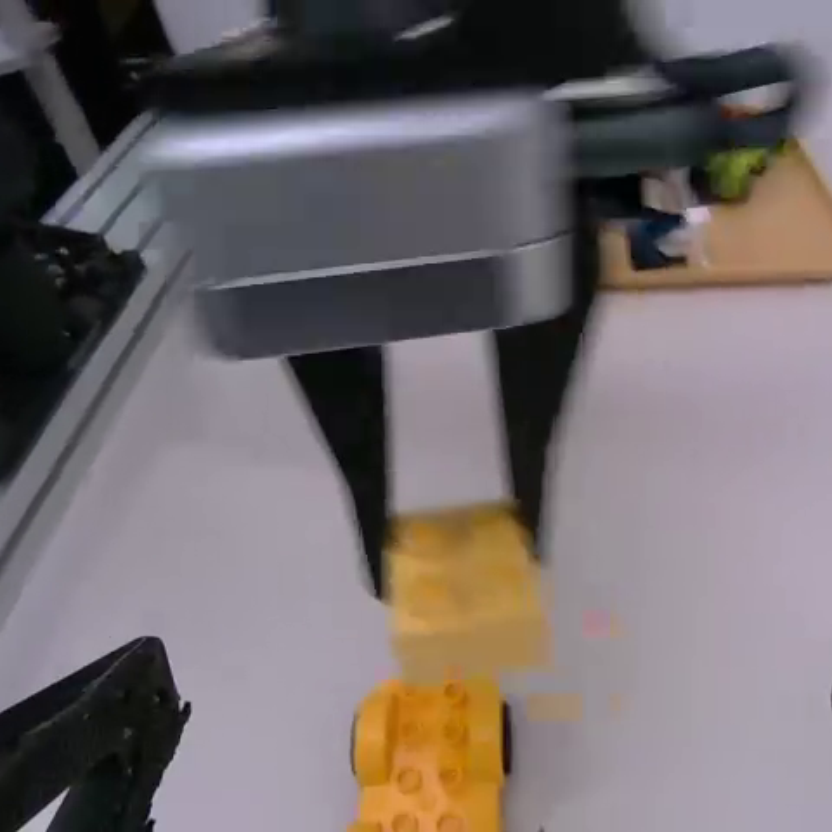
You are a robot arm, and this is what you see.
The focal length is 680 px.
What lateral offset do the fingertips have to make up to be aligned with the held block at (463, 593)?
0.9 cm left

Would moving the gripper 2 cm in its pointing direction leave it still before the held block at (463, 593)?
[A] No [B] Yes
B

